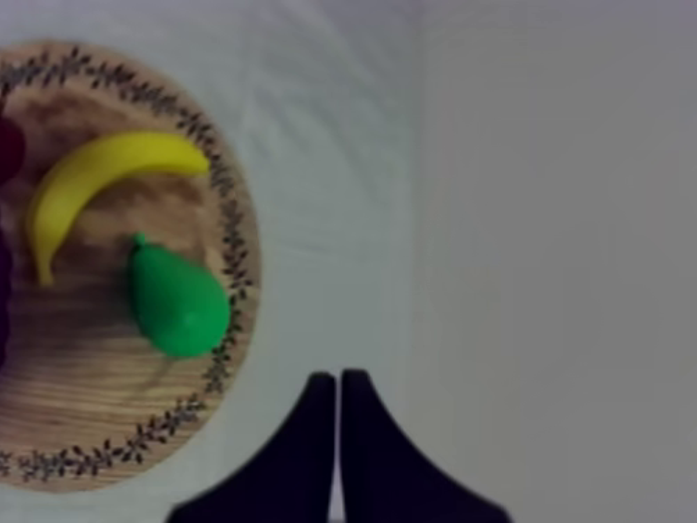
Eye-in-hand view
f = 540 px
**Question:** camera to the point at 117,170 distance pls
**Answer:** Around 0.318m.

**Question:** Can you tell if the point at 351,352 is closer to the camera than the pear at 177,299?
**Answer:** No

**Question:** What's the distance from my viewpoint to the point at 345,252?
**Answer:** Close to 0.502m.

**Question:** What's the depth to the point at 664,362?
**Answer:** I'd estimate 0.405m.

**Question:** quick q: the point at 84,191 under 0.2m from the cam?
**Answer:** No

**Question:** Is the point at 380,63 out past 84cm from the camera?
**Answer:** No

